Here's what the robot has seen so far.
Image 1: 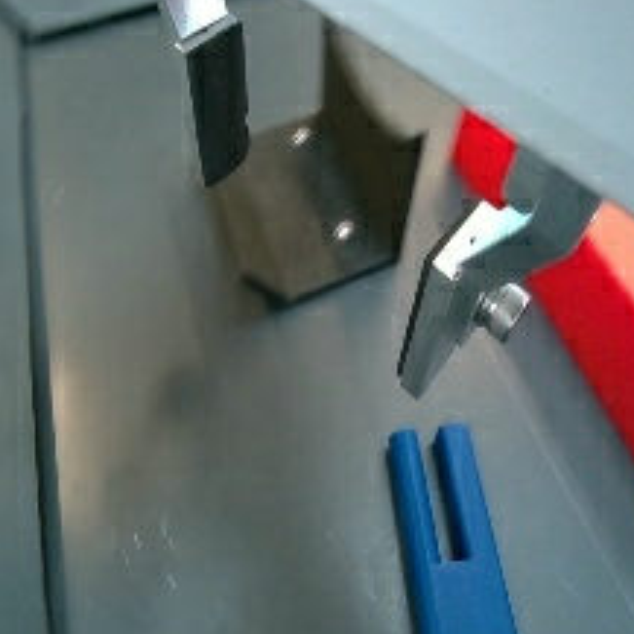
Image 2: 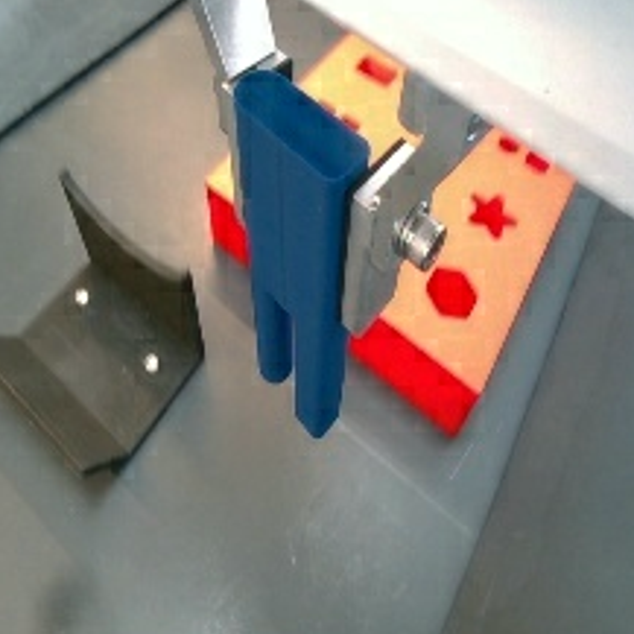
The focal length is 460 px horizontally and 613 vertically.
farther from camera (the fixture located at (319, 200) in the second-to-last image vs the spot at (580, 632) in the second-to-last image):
The fixture located at (319, 200) in the second-to-last image
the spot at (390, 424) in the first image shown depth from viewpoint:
24.6 centimetres
